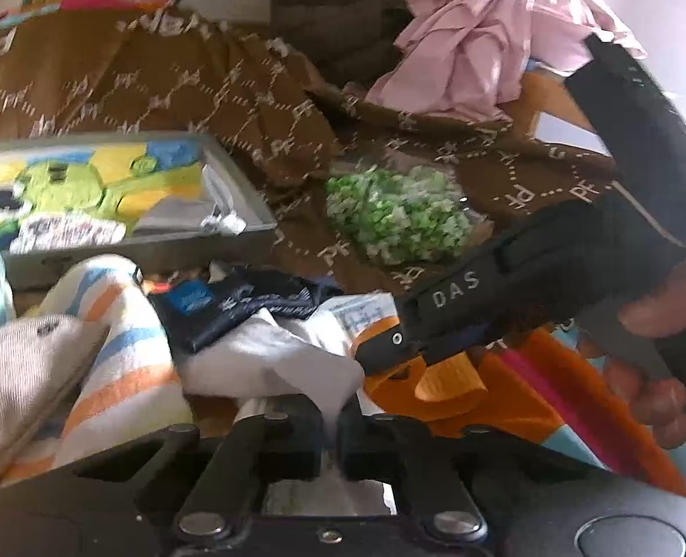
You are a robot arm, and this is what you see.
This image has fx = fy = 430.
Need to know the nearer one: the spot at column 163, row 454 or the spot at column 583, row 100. the spot at column 163, row 454
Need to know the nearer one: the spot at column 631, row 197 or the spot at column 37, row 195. the spot at column 631, row 197
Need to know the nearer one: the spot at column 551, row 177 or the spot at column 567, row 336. the spot at column 567, row 336
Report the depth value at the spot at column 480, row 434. about 9.2 cm
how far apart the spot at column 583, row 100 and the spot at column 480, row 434 about 13.5 cm
